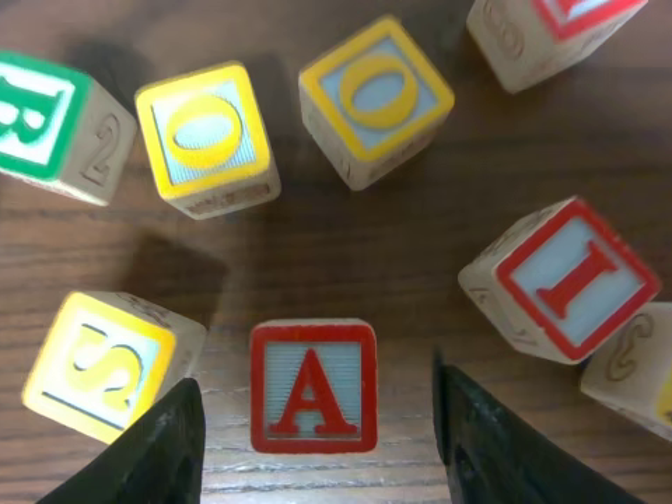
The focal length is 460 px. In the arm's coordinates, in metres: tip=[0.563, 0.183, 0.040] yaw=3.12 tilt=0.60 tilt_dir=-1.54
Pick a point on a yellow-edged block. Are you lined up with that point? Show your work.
Yellow-edged block: at (375, 93)
Spot straight below the gripper: (308, 409)
Offset right in the image ≈ 0.016 m
Offset up in the image ≈ 0.076 m
Image right, in the arm's axes = (cos(yaw), sin(yaw)) = (cos(3.12), sin(3.12)) = (-1.000, 0.022)
Image up, in the arm's axes = (-sin(yaw), cos(yaw)) = (-0.022, -1.000)
Move = offset right × image right + offset up × image up = 0.016 × (-1.000, 0.022) + 0.076 × (-0.022, -1.000) = (-0.018, -0.076) m
Goal = tip + move = (0.563, 0.183) + (-0.018, -0.076) = (0.545, 0.107) m
Distance to move = √((-0.018)² + (-0.076)²) = 0.078 m
Lined up (within 0.02 m)? 0.078 ≥ 0.02, so no
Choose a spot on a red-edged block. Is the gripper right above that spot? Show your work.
Red-edged block: at (314, 356)
Spot straight below the gripper: (308, 409)
Offset right in the image ≈ 0.001 m
Offset up in the image ≈ 0.012 m
Image right, in the arm's axes = (cos(yaw), sin(yaw)) = (cos(3.12), sin(3.12)) = (-1.000, 0.022)
Image up, in the arm's axes = (-sin(yaw), cos(yaw)) = (-0.022, -1.000)
Move = offset right × image right + offset up × image up = 0.001 × (-1.000, 0.022) + 0.012 × (-0.022, -1.000) = (-0.001, -0.012) m
Goal = tip + move = (0.563, 0.183) + (-0.001, -0.012) = (0.562, 0.171) m
Distance to move = √((-0.001)² + (-0.012)²) = 0.012 m
Lined up (within 0.02 m)? 0.012 < 0.02, so yes
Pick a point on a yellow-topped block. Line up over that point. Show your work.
Yellow-topped block: at (214, 168)
Spot straight below the gripper: (308, 409)
Offset right in the image ≈ -0.023 m
Offset up in the image ≈ 0.058 m
Image right, in the arm's axes = (cos(yaw), sin(yaw)) = (cos(3.12), sin(3.12)) = (-1.000, 0.022)
Image up, in the arm's axes = (-sin(yaw), cos(yaw)) = (-0.022, -1.000)
Move = offset right × image right + offset up × image up = -0.023 × (-1.000, 0.022) + 0.058 × (-0.022, -1.000) = (0.022, -0.059) m
Goal = tip + move = (0.563, 0.183) + (0.022, -0.059) = (0.585, 0.124) m
Distance to move = √(0.022² + (-0.059)²) = 0.063 m
Lined up before the move (within 0.02 m)? 0.063 ≥ 0.02, so no
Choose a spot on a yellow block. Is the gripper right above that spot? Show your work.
Yellow block: at (105, 356)
Spot straight below the gripper: (308, 409)
Offset right in the image ≈ -0.048 m
Offset up in the image ≈ 0.011 m
Image right, in the arm's axes = (cos(yaw), sin(yaw)) = (cos(3.12), sin(3.12)) = (-1.000, 0.022)
Image up, in the arm's axes = (-sin(yaw), cos(yaw)) = (-0.022, -1.000)
Move = offset right × image right + offset up × image up = -0.048 × (-1.000, 0.022) + 0.011 × (-0.022, -1.000) = (0.048, -0.012) m
Goal = tip + move = (0.563, 0.183) + (0.048, -0.012) = (0.611, 0.171) m
Distance to move = √(0.048² + (-0.012)²) = 0.049 m
Lined up (within 0.02 m)? 0.049 ≥ 0.02, so no
